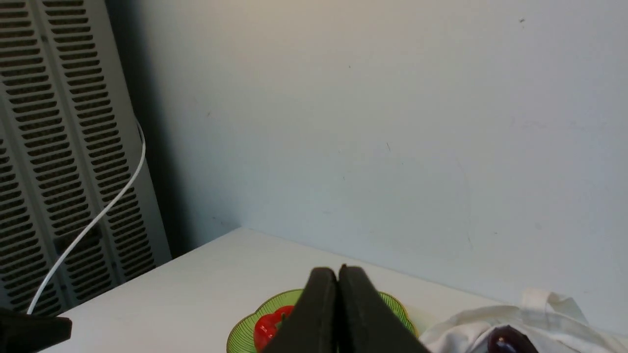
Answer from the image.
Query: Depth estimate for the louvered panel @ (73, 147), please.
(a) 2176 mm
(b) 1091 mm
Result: (b)
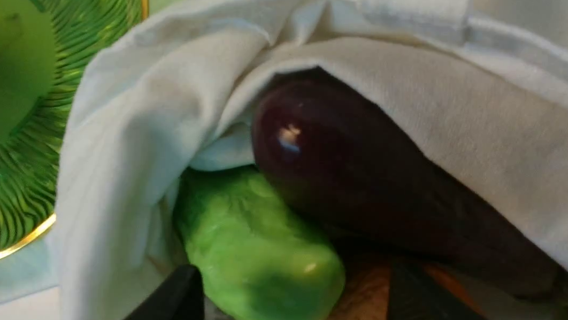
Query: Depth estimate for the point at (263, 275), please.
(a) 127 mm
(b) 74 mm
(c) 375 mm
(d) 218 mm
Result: (a)
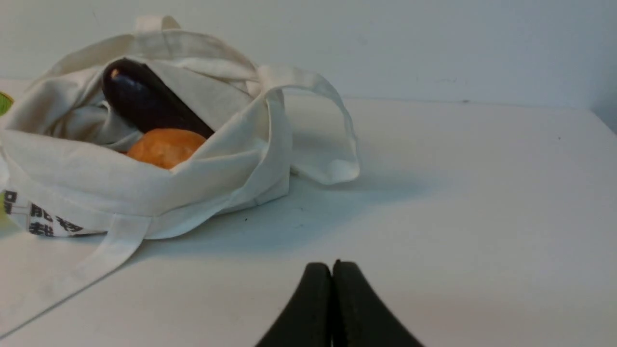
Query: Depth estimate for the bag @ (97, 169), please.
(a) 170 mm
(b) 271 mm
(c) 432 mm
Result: (b)
